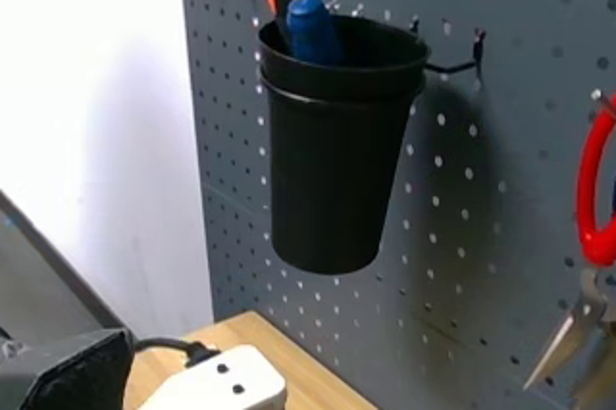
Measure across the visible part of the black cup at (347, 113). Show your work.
Real size ~ 13.0 cm
Edges: (342, 15), (357, 267)
Size in pixels = sqrt((357 - 342)**2 + (267 - 15)**2) = 252 px
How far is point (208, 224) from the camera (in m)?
0.75
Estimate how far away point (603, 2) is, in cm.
31.9
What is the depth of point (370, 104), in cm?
34.5
